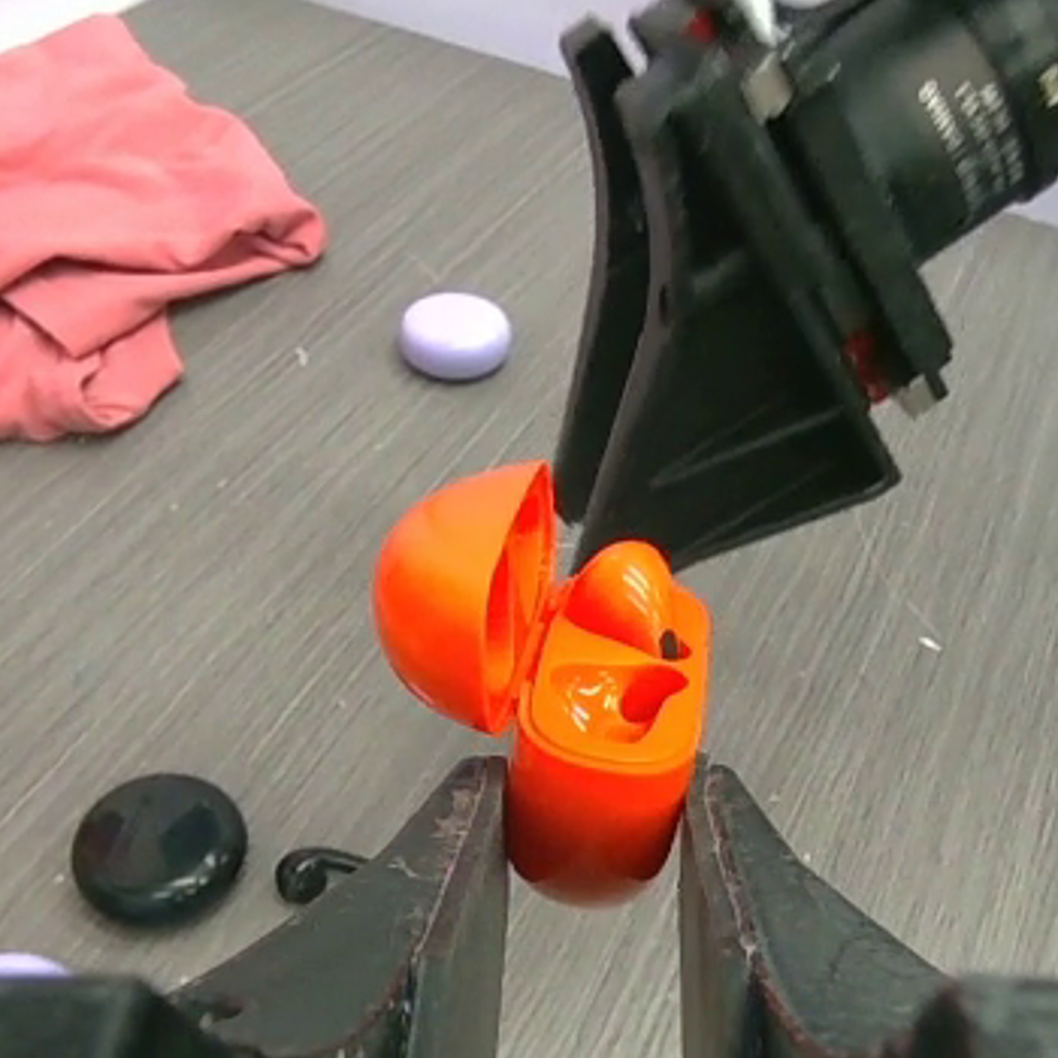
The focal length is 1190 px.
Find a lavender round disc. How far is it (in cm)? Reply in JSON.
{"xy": [454, 337], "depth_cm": 51.2}
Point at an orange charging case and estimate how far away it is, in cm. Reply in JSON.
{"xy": [587, 663], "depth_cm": 13.5}
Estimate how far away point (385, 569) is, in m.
0.129
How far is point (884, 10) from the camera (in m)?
0.236
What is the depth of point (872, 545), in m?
0.476
